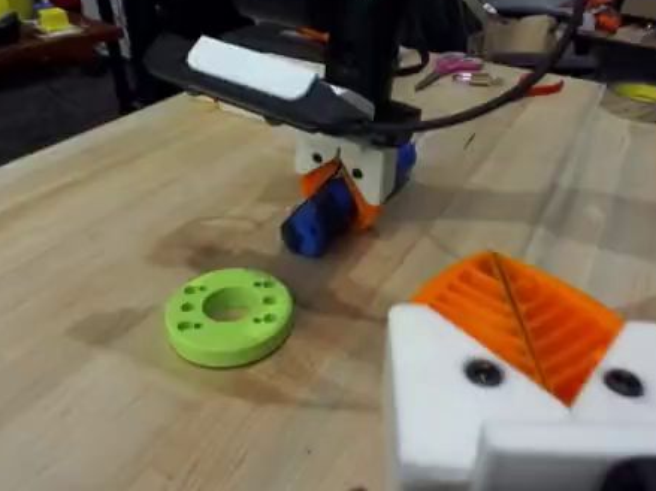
**Would a ruler show the lime green disc as wider than 20cm? Return a boolean.**
False

